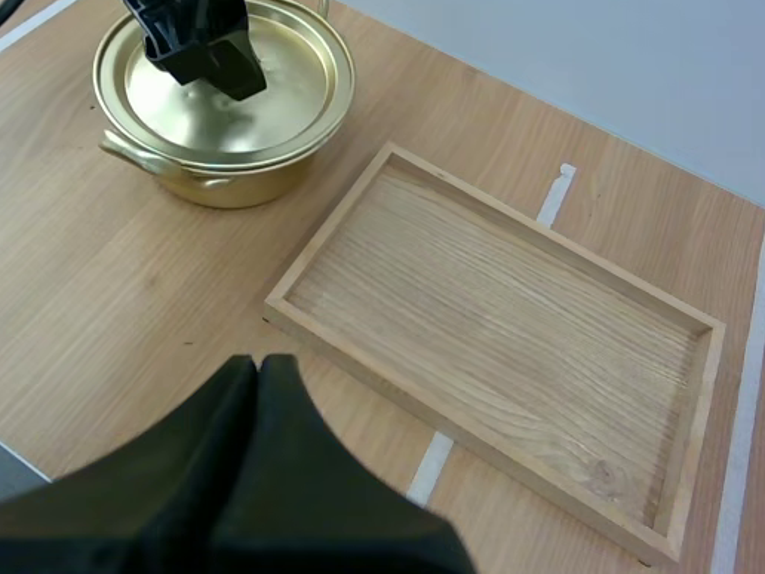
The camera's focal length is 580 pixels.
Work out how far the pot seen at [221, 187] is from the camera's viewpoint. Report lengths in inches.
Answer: Close to 14.5in.
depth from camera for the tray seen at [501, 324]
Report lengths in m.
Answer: 0.376m or so.
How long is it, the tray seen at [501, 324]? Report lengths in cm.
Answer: My estimate is 25.9cm.
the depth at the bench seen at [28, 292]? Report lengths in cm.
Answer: It's about 35.7cm away.
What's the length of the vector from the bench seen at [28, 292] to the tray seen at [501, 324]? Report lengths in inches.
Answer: Approximately 11.9in.
